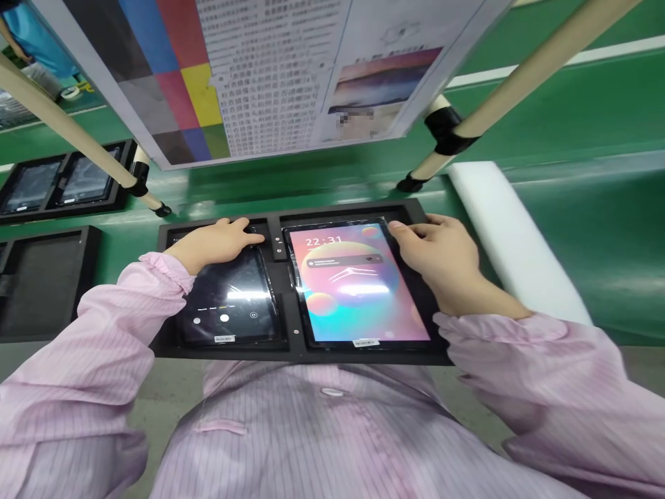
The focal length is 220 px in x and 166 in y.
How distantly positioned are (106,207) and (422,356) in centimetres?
67.6

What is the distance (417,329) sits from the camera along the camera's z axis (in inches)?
14.73

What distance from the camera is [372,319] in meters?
0.364

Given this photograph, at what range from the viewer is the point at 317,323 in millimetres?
341

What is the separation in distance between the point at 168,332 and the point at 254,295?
16.4 centimetres

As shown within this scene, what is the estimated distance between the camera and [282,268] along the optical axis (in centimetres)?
36.2

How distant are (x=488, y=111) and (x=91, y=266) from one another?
2.154 ft

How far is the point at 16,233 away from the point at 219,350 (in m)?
0.654

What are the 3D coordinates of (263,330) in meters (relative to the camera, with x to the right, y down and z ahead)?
(-0.092, 0.159, 0.315)

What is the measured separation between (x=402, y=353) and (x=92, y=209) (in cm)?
69.6

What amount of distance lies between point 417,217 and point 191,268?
35.2 centimetres

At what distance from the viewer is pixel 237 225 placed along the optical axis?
0.304 m

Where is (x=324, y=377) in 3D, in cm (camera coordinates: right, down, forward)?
(-1.1, 20.6, 29.7)

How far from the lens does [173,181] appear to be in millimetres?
421

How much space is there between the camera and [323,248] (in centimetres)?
38.5

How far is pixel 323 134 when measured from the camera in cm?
26.9

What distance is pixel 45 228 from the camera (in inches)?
11.35

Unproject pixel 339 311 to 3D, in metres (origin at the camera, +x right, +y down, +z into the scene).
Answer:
(0.007, 0.118, 0.355)
